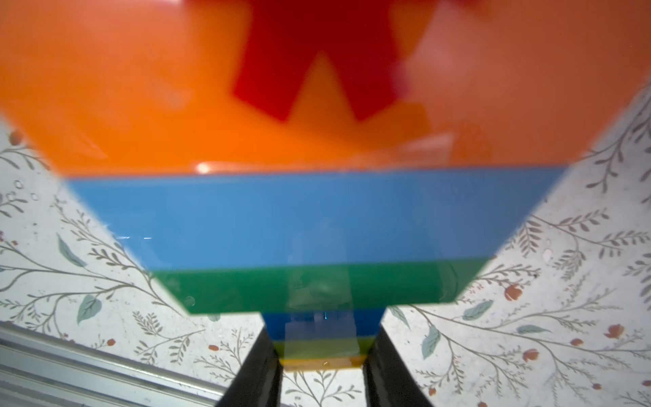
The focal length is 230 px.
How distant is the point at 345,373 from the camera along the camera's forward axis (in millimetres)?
187

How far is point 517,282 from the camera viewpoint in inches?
6.23

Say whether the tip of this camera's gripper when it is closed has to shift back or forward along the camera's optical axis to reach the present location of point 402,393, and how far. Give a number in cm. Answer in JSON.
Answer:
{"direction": "back", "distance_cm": 3.7}

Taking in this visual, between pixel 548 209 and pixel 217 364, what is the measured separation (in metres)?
0.267

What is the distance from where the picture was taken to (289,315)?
65mm

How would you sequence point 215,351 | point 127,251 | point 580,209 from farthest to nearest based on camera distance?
1. point 215,351
2. point 127,251
3. point 580,209

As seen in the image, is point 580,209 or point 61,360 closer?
point 580,209

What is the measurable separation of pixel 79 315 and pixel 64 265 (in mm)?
43

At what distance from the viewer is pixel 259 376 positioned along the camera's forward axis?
0.064m

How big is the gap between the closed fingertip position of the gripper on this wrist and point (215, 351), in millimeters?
145

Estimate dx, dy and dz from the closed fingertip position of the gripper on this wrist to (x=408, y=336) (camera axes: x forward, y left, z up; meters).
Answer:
(0.079, -0.065, -0.047)

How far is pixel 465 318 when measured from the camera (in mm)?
168

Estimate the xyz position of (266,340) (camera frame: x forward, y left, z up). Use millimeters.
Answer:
(76, 19, -44)

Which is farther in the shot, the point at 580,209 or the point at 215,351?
the point at 215,351

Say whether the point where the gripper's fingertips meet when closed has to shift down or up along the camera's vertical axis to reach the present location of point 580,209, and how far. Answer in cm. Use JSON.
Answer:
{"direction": "up", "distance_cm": 4.5}

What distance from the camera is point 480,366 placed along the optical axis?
179 mm

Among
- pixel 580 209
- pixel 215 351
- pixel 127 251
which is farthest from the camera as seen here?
pixel 215 351

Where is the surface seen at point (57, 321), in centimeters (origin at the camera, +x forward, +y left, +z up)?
(18.8, 21.9, -9.5)

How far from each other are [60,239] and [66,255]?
0.042ft

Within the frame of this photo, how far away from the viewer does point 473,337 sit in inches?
6.76

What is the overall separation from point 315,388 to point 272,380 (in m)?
0.151

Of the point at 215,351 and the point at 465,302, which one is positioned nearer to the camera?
the point at 465,302

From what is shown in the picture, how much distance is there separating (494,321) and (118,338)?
0.981ft

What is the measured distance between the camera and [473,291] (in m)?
0.162

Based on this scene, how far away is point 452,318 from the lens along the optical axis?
16.8cm

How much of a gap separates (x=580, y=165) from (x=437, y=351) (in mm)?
151

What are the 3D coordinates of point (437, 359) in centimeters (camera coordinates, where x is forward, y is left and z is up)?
(17.9, -9.0, -11.7)
